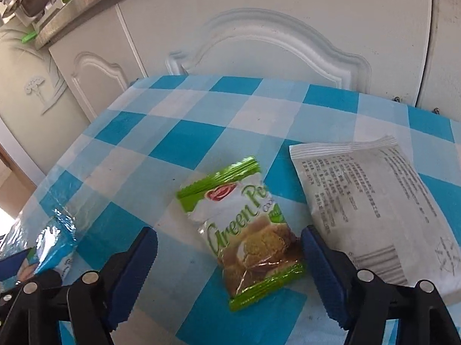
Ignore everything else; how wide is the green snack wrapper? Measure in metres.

Approx. 0.044 metres.

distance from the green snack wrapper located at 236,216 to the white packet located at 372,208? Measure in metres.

Approx. 0.079 metres.

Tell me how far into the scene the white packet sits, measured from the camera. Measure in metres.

Approx. 0.113 metres.

